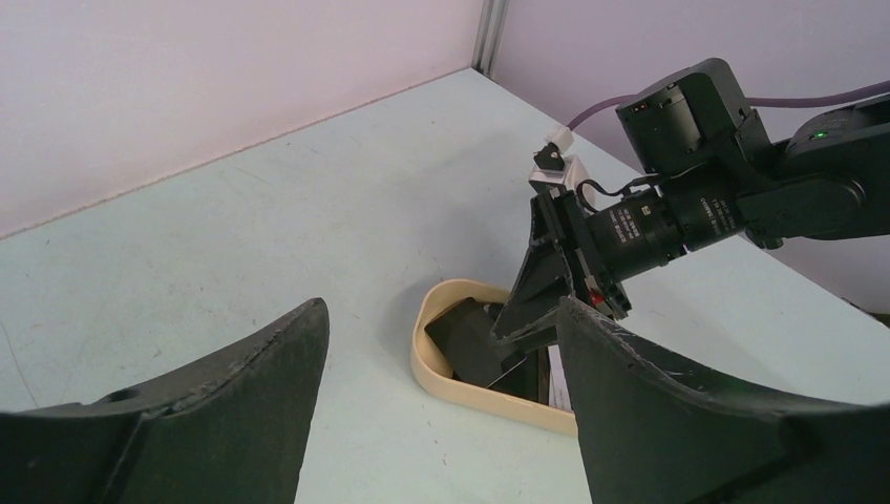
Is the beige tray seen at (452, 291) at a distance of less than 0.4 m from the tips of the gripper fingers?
Yes

